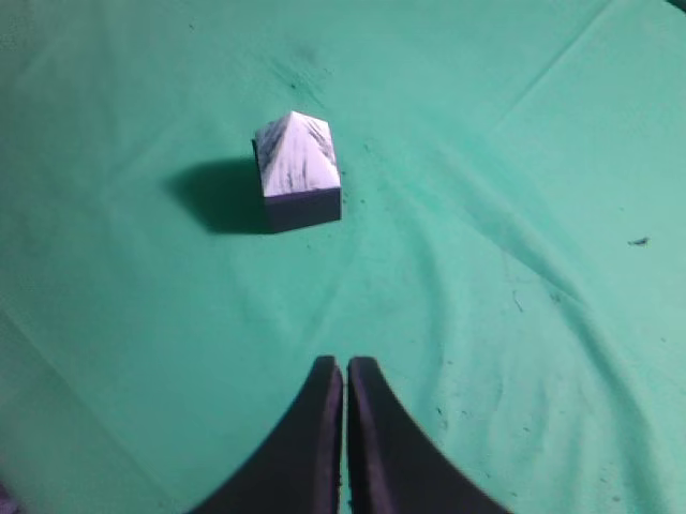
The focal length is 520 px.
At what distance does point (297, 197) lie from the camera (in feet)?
1.330

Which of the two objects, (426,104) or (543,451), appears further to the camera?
(426,104)

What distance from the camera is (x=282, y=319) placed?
1.391 feet

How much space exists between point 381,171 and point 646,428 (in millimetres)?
304

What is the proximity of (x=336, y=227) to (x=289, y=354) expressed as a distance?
4.70 inches

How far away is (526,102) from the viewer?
547 mm

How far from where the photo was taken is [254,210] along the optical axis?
1.524 feet

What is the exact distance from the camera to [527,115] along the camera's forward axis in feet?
1.772

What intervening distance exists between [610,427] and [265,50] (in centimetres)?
47.0

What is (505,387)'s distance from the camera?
0.421 m

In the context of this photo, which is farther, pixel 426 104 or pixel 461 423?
pixel 426 104

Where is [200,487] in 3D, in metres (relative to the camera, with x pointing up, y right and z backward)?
(-0.174, -0.100, -0.368)

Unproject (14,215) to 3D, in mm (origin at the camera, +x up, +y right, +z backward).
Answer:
(19, -281, -451)

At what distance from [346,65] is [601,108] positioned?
0.876 feet

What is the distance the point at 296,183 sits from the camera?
0.402 metres

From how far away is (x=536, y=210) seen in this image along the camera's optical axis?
1.626 feet

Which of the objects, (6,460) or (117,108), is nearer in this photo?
(6,460)

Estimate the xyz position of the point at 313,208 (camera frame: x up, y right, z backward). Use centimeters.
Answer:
(2.4, -2.6, -42.7)

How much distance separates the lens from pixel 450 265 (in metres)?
0.464

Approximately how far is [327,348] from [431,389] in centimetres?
8.8

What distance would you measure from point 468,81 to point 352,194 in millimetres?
189
